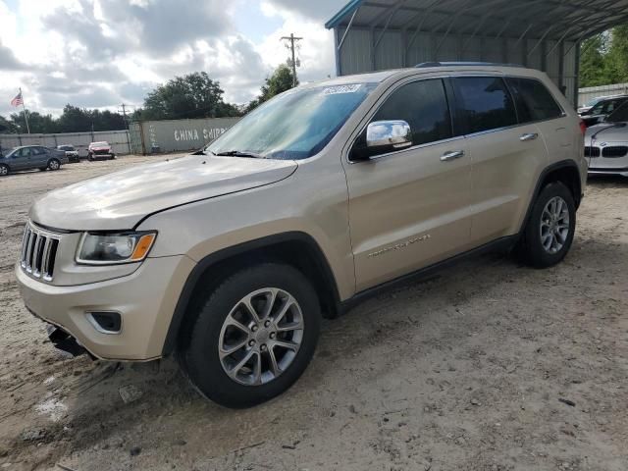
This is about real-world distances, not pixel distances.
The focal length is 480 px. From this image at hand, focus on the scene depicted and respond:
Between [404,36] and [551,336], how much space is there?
15.9 m

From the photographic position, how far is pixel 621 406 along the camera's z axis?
101 inches

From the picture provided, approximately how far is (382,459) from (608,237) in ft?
15.2

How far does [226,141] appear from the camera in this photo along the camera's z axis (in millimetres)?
3932

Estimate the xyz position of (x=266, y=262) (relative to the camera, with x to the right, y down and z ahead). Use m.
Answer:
(-0.27, 0.16, 2.76)

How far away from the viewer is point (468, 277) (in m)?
4.63

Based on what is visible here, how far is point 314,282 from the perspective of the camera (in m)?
3.04

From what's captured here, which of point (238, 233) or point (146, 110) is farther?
point (146, 110)

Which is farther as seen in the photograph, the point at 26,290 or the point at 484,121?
the point at 484,121

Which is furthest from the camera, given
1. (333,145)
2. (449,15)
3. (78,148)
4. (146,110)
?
(146,110)

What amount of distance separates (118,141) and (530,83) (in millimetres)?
54214

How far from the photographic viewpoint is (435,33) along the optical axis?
60.0 ft

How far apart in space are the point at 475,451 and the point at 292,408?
3.30 ft

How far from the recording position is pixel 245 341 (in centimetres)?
265

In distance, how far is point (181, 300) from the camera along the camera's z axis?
7.80 ft

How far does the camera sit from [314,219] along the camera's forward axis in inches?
110

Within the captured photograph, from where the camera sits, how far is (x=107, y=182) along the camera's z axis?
3.07 m

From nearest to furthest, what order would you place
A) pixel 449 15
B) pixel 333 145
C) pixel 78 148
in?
pixel 333 145, pixel 449 15, pixel 78 148

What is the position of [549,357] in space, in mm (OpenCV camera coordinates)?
(1518, 789, 3090)

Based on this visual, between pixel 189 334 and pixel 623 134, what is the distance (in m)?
8.33

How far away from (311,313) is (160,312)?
0.92m

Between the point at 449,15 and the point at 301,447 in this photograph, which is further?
the point at 449,15

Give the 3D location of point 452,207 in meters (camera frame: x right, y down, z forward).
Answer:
(1.04, -0.21, 3.60)
